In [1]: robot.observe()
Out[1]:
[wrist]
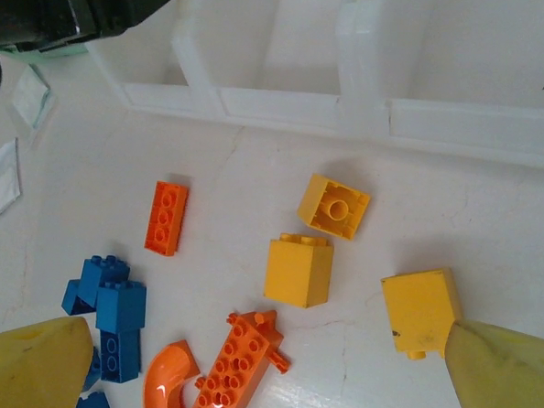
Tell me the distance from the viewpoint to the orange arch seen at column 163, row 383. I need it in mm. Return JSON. {"answer_mm": 295}
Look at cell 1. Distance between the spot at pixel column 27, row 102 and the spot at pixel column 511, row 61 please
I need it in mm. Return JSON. {"answer_mm": 586}
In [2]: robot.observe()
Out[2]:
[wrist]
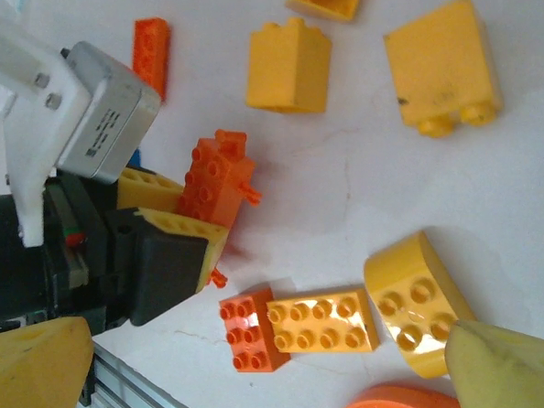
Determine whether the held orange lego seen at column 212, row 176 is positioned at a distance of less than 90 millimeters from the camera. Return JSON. {"answer": false}
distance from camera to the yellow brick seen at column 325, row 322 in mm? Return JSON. {"answer_mm": 198}
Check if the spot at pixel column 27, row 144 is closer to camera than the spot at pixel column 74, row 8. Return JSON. {"answer": true}
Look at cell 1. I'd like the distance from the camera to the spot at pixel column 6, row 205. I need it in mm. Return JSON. {"answer_mm": 521}
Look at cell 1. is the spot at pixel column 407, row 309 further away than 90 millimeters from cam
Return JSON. {"answer": true}
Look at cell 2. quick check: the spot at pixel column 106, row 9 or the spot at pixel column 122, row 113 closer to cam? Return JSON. {"answer": "spot at pixel column 122, row 113"}
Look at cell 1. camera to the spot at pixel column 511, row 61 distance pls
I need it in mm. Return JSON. {"answer_mm": 196}
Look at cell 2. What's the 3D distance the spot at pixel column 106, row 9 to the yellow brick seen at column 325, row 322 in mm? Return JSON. {"answer_mm": 338}
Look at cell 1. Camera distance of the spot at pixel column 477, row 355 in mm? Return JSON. {"answer_mm": 82}
